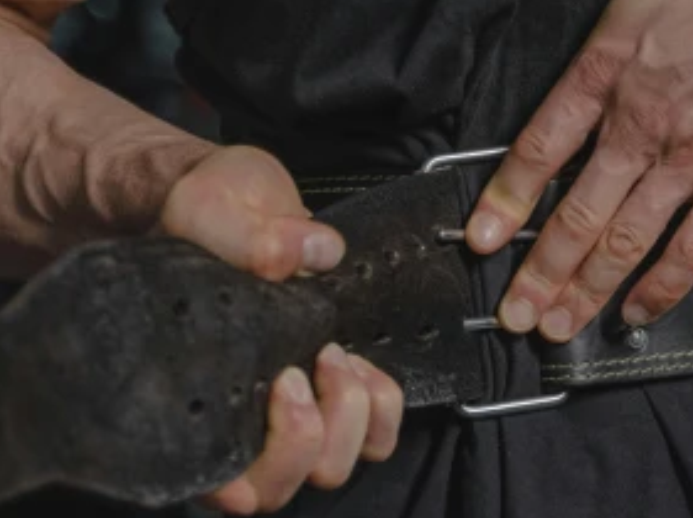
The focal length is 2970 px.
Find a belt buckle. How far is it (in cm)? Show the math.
Position in the image: (487, 321)
Edges: (459, 154), (509, 415)
Apparent size = √((509 − 459)² + (415 − 154)²) = 266 px
Real size ≈ 11.8 cm
Depth = focal length × real size ÷ apparent size = 2970 × 11.8 ÷ 266 = 131.8 cm
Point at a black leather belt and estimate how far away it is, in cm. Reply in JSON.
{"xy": [398, 304], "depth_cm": 129.4}
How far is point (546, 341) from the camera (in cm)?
133.7
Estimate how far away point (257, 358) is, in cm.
119.4
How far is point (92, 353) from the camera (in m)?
1.133
